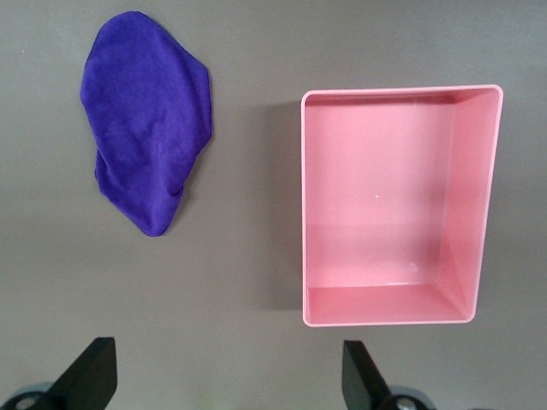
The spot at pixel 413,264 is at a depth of 62.6 centimetres.
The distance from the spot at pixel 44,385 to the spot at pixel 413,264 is 69.2 centimetres.
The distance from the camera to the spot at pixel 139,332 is 65.8 centimetres.
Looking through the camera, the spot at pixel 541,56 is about 54.9 centimetres away.
